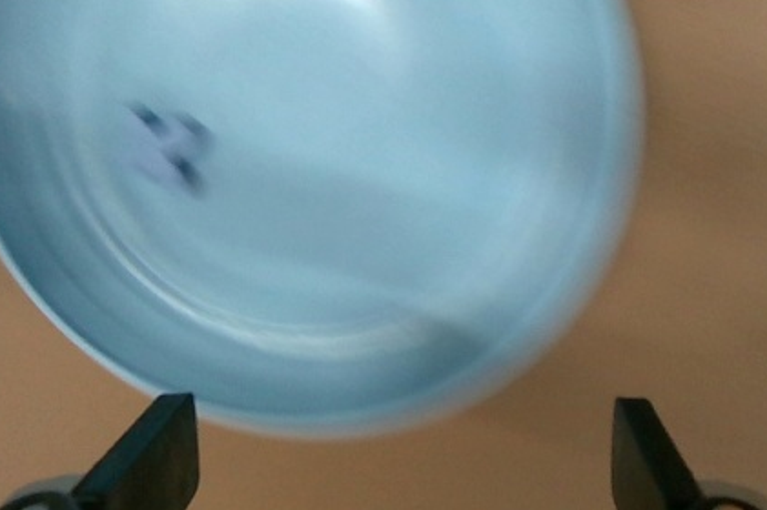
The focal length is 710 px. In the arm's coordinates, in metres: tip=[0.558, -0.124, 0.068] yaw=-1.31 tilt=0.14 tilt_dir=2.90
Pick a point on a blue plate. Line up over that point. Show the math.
Blue plate: at (24, 254)
Spot straight below the gripper: (429, 322)
Gap right in the image ≈ -0.127 m
Gap up in the image ≈ 0.026 m
Image right, in the arm's axes = (cos(yaw), sin(yaw)) = (cos(-1.31), sin(-1.31)) = (0.258, -0.966)
Image up, in the arm's axes = (-sin(yaw), cos(yaw)) = (0.966, 0.258)
Move = gap right · image right + gap up · image up = -0.127 · (0.258, -0.966) + 0.026 · (0.966, 0.258) = (-0.008, 0.129) m
Target = tip + move = (0.558, -0.124) + (-0.008, 0.129) = (0.550, 0.005) m
Length of the move = √((-0.008)² + 0.129²) = 0.129 m
Lined up before moving (within 0.02 m)? 0.129 ≥ 0.02, so no
